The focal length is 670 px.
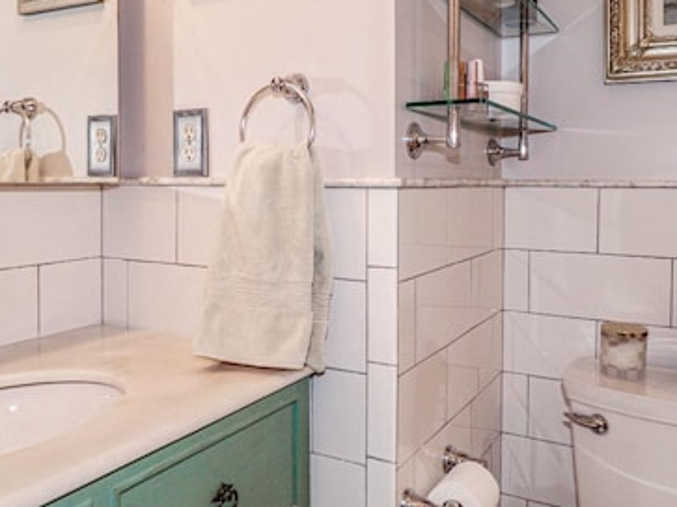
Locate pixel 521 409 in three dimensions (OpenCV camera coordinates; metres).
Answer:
(0.45, 0.39, 1.75)

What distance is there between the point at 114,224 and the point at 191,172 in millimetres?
238

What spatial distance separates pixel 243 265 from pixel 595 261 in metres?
0.93

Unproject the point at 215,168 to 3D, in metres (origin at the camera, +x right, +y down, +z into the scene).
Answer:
(-0.24, -0.16, 1.28)

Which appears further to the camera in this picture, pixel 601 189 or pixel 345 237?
pixel 601 189

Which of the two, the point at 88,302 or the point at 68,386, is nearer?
the point at 68,386

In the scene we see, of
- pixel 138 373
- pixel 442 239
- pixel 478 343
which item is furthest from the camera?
pixel 478 343

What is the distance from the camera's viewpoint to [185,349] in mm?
1229

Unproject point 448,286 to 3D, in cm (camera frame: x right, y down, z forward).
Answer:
(21, 6, 136)

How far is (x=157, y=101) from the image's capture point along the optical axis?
135 centimetres

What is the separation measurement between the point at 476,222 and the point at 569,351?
431 millimetres

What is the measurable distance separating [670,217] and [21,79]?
54.9 inches

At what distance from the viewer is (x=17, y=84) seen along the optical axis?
1200mm

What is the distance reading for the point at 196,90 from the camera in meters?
1.30

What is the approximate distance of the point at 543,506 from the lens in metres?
1.74

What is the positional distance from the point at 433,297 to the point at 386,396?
8.8 inches

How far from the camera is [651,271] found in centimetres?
159

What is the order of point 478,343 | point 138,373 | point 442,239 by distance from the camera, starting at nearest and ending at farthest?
point 138,373 → point 442,239 → point 478,343

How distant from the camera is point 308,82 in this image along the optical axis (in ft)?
3.88

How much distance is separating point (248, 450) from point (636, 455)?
83cm

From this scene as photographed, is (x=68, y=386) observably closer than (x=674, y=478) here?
Yes

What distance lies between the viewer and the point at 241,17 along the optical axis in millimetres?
1234

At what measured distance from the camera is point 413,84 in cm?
118
